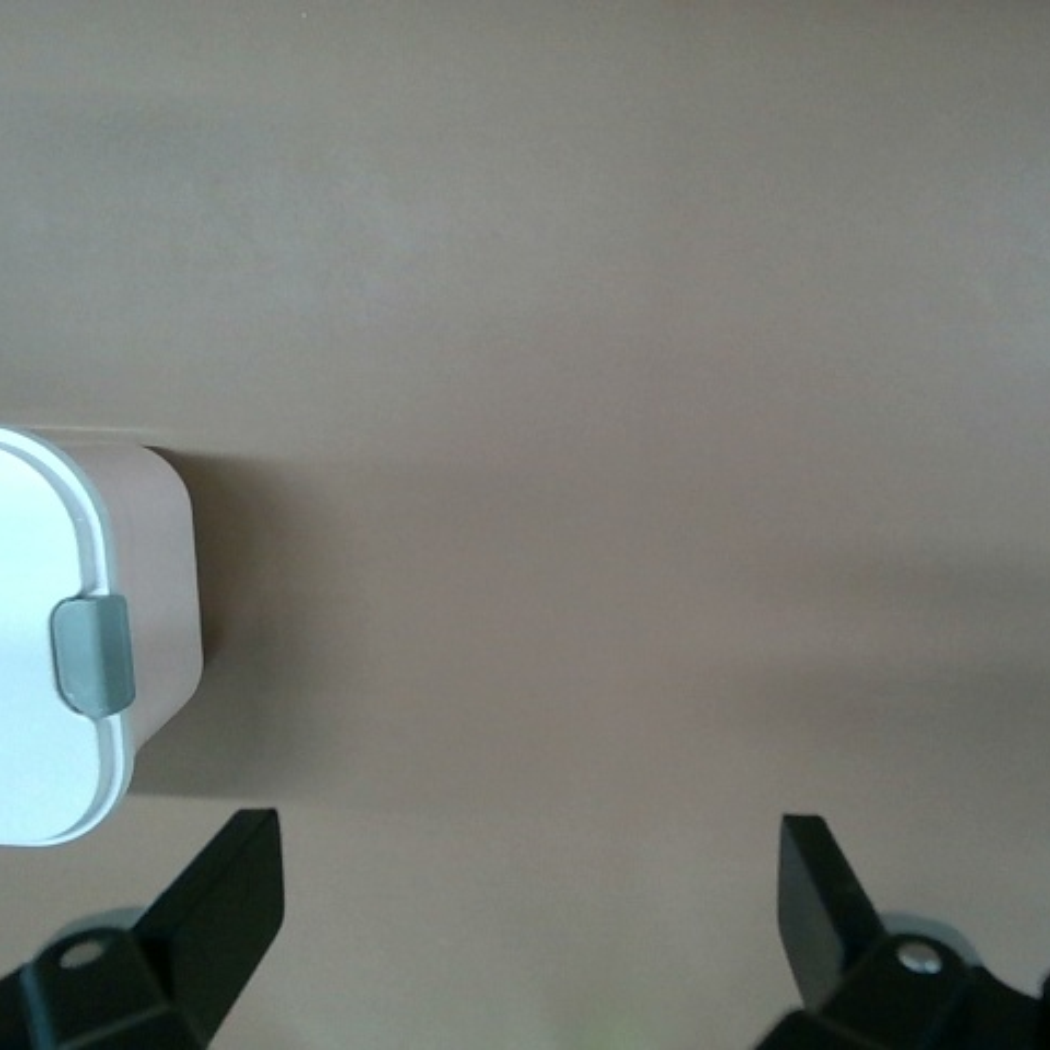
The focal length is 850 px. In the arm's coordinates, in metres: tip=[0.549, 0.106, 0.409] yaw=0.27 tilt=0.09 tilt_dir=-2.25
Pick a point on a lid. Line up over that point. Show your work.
Lid: at (9, 628)
Going straight down, the gripper lands at: (619, 515)
Error right in the picture ≈ -0.314 m
Error up in the picture ≈ -0.037 m
Picture right, in the arm's axes = (cos(yaw), sin(yaw)) = (cos(0.27), sin(0.27)) = (0.964, 0.267)
Picture up, in the arm's axes = (-sin(yaw), cos(yaw)) = (-0.267, 0.964)
Move = error right · picture right + error up · picture up = -0.314 · (0.964, 0.267) + (-0.037) · (-0.267, 0.964) = (-0.293, -0.120) m
New position = tip + move = (0.549, 0.106) + (-0.293, -0.120) = (0.256, -0.014) m
Length of the move = √((-0.293)² + (-0.120)²) = 0.317 m
Lined up already (within 0.02 m)? 0.317 ≥ 0.02, so no
